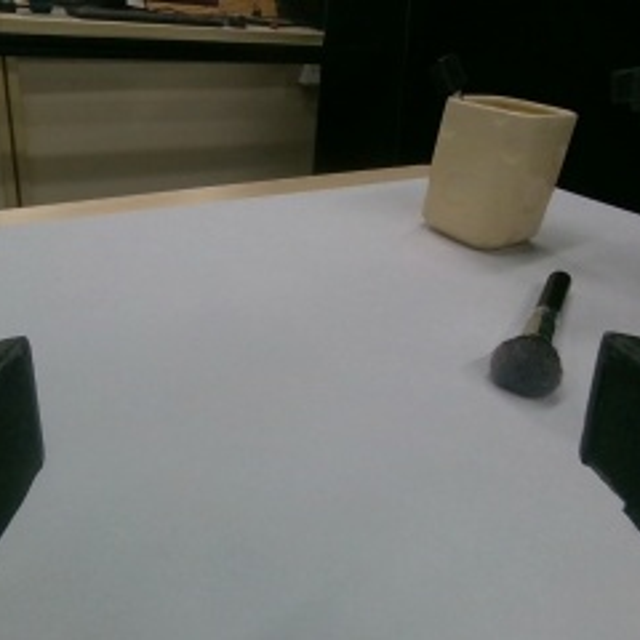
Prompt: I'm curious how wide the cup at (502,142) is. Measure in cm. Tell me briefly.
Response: About 9.6 cm, judging by the image.

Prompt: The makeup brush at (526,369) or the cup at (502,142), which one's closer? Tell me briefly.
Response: the makeup brush

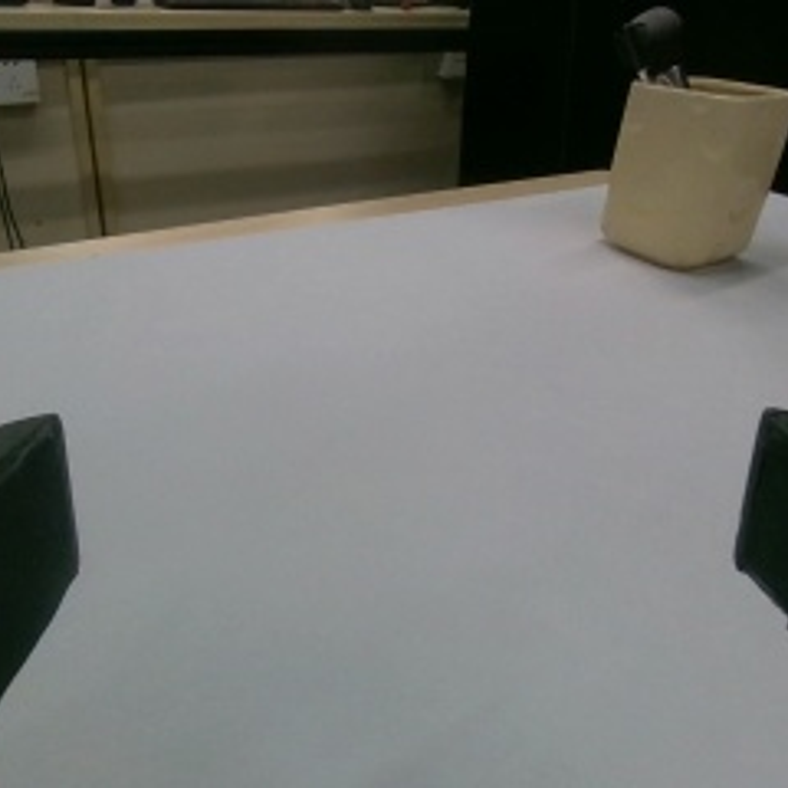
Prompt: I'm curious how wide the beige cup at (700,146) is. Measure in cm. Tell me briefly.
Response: About 9.6 cm, judging by the image.

